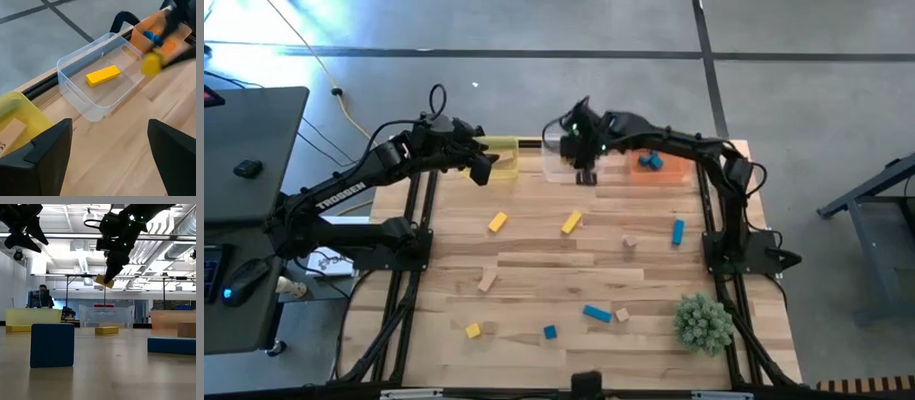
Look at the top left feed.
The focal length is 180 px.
finger-to-yellow bar located at [103, 76] gap (centimetres): 34.9
